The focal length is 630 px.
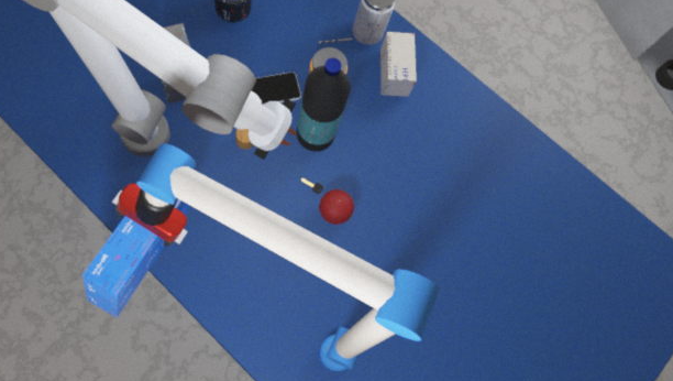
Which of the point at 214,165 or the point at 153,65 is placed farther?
the point at 214,165

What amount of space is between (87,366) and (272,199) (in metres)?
0.941

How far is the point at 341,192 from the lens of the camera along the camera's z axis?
133.4 cm

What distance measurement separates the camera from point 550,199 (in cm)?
145.9

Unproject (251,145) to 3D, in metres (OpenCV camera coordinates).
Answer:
(-0.189, -0.099, 1.389)

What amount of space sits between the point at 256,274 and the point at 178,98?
435 millimetres

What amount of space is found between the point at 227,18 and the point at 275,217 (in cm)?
88.9

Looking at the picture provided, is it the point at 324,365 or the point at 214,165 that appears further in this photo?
the point at 214,165

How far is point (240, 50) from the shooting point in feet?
4.841

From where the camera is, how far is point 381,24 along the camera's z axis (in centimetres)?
144.4

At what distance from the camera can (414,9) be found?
8.008 feet

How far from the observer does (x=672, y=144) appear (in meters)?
2.396

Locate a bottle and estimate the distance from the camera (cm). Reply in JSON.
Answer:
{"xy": [322, 106], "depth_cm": 120.5}

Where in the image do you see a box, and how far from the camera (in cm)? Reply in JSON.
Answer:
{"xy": [398, 64], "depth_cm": 143.0}

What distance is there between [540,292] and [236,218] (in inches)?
34.41

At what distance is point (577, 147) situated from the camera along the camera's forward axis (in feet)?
7.681

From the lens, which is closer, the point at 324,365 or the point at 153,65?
the point at 153,65

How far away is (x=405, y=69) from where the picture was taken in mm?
1428

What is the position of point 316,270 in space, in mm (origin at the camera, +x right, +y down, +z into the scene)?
(-23, 88, 703)
